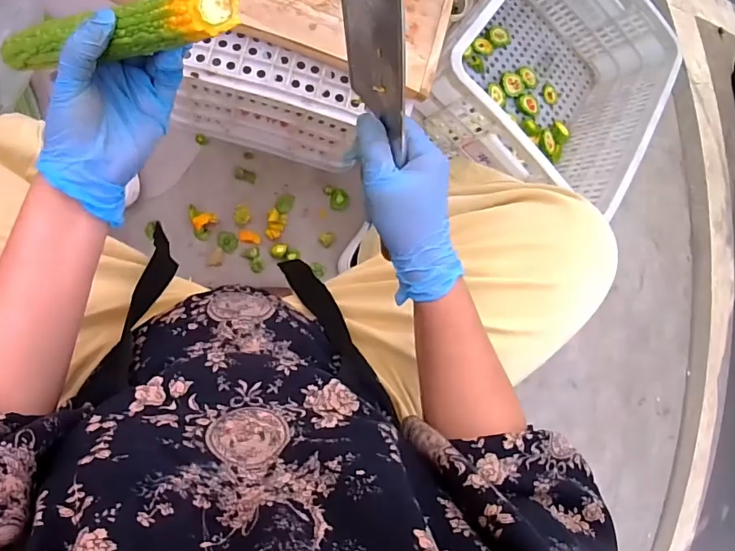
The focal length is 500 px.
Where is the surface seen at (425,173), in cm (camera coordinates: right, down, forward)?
(4.3, -7.2, 34.9)

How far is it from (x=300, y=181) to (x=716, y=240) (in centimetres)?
122.1

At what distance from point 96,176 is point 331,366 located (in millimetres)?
223

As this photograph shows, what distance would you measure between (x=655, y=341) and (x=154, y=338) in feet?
4.131

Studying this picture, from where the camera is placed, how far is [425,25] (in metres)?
0.611

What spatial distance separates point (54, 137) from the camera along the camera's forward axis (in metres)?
0.250

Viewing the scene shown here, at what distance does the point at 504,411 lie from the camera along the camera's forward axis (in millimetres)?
376

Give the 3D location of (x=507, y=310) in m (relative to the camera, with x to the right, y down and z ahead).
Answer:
(0.132, 0.030, 0.454)

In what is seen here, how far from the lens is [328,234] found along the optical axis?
915mm

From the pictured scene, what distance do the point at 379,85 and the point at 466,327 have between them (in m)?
0.182

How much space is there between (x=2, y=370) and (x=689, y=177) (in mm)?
1558

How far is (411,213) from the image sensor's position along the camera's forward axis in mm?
348

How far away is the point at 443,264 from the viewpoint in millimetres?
361

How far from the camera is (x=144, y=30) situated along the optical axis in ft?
0.724

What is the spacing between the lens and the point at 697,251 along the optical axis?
1.213 meters

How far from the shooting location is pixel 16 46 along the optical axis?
0.852ft

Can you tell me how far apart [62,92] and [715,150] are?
1628 millimetres

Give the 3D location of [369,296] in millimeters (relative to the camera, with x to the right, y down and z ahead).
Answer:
(2, 21, 518)
